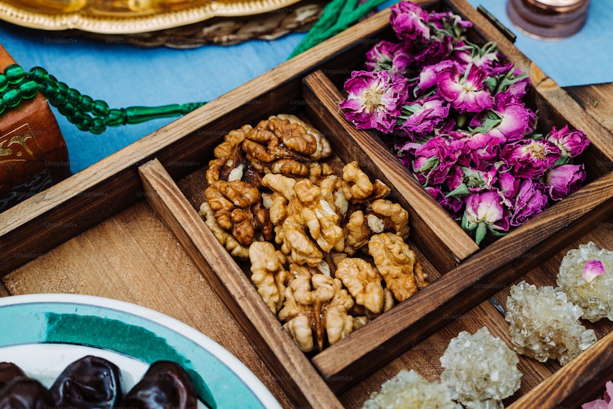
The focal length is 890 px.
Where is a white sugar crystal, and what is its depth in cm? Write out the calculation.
Location: (545, 324)
Endpoints: (509, 295), (581, 351)
Size in pixels = sqrt((581 - 509)^2 + (351 - 295)^2) = 91 px
Physical size ≈ 4.0 cm
Depth = focal length * physical size / size in pixels = 890 * 4.0 / 91 = 39.1 cm
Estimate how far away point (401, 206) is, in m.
0.414
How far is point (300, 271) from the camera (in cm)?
40.4
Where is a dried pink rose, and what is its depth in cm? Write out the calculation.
Location: (505, 119)
Endpoints: (470, 123), (531, 116)
Size in pixels = sqrt((531 - 470)^2 + (123 - 116)^2) = 61 px
Physical size ≈ 2.9 cm
Depth = focal length * physical size / size in pixels = 890 * 2.9 / 61 = 42.3 cm
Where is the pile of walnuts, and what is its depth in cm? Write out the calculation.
Location: (308, 230)
Endpoints: (227, 135), (380, 313)
Size in pixels = sqrt((380 - 227)^2 + (313 - 135)^2) = 235 px
Physical size ≈ 10.8 cm
Depth = focal length * physical size / size in pixels = 890 * 10.8 / 235 = 40.9 cm
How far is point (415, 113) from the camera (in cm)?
42.7
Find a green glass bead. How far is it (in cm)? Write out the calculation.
Location: (151, 113)
Endpoints: (125, 116), (180, 109)
Size in pixels = sqrt((180 - 125)^2 + (116 - 109)^2) = 55 px
Physical size ≈ 2.8 cm
Depth = focal length * physical size / size in pixels = 890 * 2.8 / 55 = 45.3 cm
